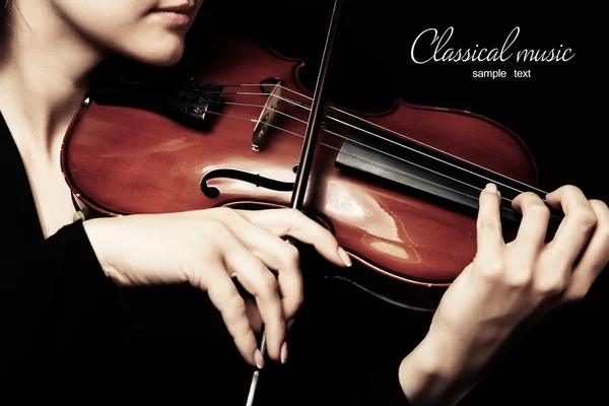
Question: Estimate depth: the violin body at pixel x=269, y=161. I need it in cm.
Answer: roughly 44.7 centimeters

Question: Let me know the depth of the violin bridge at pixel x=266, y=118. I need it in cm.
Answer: roughly 46.1 centimeters

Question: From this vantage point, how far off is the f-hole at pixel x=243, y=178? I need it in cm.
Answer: roughly 44.5 centimeters

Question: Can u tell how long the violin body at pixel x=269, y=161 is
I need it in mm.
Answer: roughly 325 millimeters

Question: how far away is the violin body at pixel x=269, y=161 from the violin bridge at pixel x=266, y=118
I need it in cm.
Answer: roughly 3.6 centimeters

